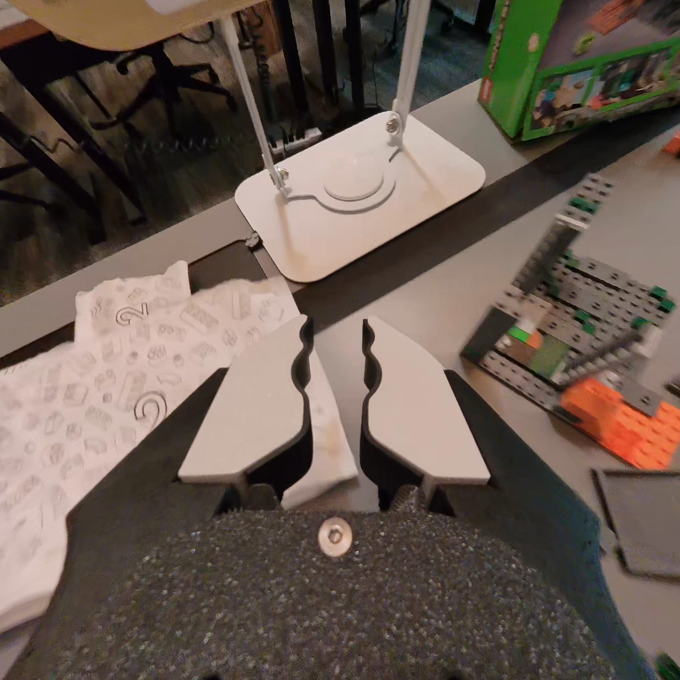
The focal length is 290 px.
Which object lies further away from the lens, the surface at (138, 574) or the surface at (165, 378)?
surface at (165, 378)
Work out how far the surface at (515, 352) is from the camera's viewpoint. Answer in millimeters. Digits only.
203
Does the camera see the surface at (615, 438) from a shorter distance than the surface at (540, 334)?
Yes.
